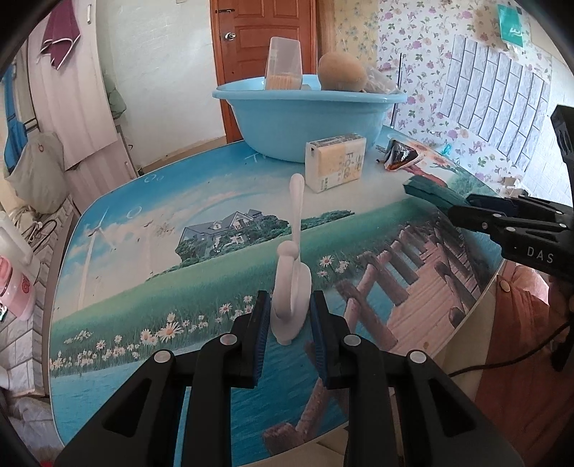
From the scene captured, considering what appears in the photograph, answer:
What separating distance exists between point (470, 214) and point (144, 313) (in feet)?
0.815

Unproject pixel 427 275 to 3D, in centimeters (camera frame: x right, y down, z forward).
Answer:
(9.9, 2.5, 13.4)

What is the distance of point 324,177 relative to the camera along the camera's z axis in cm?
18.9

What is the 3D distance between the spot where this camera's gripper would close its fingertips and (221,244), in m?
0.069

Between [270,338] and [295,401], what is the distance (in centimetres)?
3.8

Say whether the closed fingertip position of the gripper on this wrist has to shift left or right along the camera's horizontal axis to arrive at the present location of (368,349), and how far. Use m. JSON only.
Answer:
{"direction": "right", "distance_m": 0.029}

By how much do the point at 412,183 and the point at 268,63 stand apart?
0.172m

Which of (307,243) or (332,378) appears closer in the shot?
(332,378)

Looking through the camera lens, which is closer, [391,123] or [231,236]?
[231,236]

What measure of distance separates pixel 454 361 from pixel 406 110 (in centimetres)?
156.0

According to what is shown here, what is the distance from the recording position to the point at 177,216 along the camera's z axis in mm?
191

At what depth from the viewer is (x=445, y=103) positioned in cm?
86.2

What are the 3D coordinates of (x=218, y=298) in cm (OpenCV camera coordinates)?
(-4.4, 3.6, 13.1)

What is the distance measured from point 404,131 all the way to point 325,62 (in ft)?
4.825

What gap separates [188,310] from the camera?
0.125m

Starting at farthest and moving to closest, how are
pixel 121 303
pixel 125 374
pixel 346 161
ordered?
pixel 346 161 > pixel 121 303 > pixel 125 374

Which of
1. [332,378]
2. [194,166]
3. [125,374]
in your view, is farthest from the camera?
[194,166]

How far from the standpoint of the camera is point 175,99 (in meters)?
1.099

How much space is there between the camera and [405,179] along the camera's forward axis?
8.73 inches

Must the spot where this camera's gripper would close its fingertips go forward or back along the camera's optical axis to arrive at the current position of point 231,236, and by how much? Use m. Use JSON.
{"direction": "forward", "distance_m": 0.039}

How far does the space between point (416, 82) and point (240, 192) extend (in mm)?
1468

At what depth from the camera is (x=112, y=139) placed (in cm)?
55.5

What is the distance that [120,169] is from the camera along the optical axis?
73.4cm

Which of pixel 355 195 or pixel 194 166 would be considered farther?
pixel 194 166

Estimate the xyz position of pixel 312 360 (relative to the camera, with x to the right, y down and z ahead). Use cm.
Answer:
(1.2, 6.3, 10.3)

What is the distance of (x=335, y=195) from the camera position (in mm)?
199

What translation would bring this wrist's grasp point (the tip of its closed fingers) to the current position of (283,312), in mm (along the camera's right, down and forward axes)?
(-2, 0, -26)
